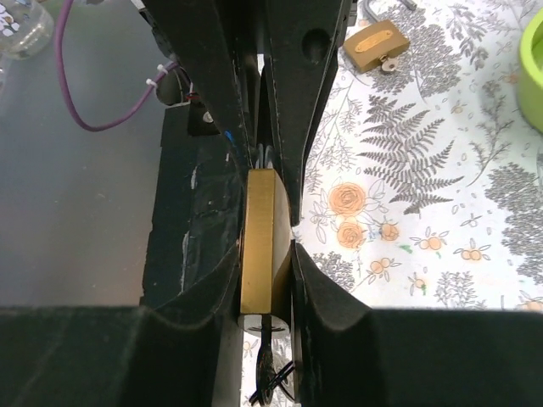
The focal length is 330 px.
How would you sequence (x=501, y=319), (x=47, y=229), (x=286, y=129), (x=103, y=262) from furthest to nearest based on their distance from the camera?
1. (x=47, y=229)
2. (x=103, y=262)
3. (x=286, y=129)
4. (x=501, y=319)

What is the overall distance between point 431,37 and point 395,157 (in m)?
0.170

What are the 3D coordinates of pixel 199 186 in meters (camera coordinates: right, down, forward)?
(-0.092, -0.027, 0.427)

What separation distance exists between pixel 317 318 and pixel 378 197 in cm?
30.8

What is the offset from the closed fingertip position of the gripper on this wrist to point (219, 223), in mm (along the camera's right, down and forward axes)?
(-62, 0, 253)

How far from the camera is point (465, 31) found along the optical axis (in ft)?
1.306

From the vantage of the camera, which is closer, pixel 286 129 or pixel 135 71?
pixel 286 129

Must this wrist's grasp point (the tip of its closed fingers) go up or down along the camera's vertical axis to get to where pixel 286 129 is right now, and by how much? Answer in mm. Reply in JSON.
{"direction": "up", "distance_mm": 45}

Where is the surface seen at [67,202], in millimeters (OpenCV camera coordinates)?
(-299, -7, 484)

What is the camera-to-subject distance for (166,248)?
408 millimetres

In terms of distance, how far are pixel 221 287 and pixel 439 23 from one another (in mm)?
464

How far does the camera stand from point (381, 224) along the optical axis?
1.139ft

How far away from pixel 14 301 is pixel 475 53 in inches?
26.19

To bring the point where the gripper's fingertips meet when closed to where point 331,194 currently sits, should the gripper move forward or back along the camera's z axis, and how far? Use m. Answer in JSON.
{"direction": "forward", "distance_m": 0.224}

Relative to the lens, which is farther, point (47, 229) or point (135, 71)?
point (135, 71)

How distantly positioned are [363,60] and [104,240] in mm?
403

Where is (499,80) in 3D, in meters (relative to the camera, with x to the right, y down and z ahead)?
(0.252, -0.140, 0.365)

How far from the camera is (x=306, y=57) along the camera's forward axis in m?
0.094

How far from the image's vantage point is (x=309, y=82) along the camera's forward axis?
100mm

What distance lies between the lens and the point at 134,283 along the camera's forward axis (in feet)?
1.325

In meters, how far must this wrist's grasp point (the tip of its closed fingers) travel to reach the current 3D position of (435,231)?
0.245

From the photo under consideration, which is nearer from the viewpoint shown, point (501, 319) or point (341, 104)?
point (501, 319)

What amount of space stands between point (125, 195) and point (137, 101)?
0.160 metres

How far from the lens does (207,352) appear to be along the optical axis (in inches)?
2.63

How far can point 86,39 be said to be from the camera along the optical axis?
0.613 metres

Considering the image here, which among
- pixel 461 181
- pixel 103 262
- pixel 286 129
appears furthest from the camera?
pixel 103 262

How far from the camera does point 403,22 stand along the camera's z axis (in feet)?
1.402
